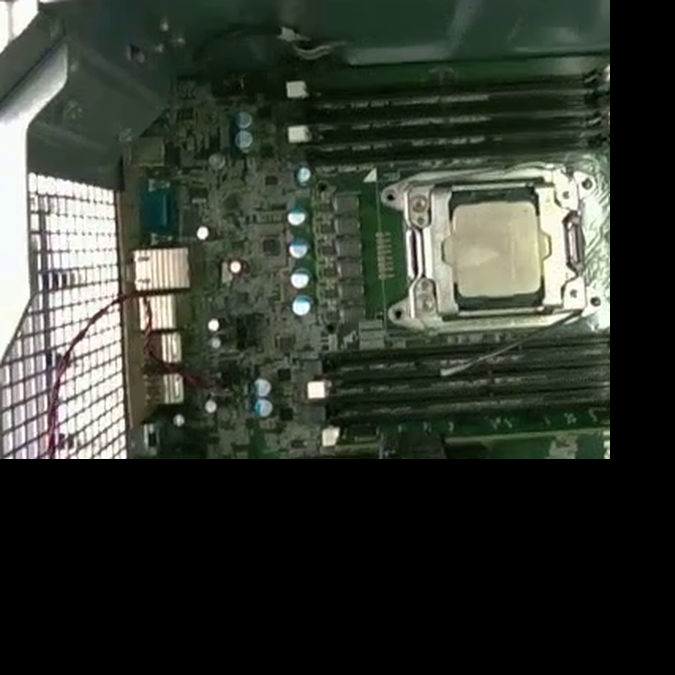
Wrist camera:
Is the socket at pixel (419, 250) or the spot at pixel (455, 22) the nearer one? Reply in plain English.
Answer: That would be the spot at pixel (455, 22).
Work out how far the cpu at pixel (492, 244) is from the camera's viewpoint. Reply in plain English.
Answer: Roughly 11 inches from the viewpoint.
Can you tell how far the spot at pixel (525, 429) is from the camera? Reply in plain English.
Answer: It's roughly 11 inches from the lens.
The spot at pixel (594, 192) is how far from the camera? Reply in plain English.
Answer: About 11 inches.
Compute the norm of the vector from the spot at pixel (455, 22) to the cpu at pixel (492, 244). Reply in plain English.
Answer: Around 4 inches.
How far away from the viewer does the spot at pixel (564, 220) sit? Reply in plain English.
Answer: Around 11 inches.
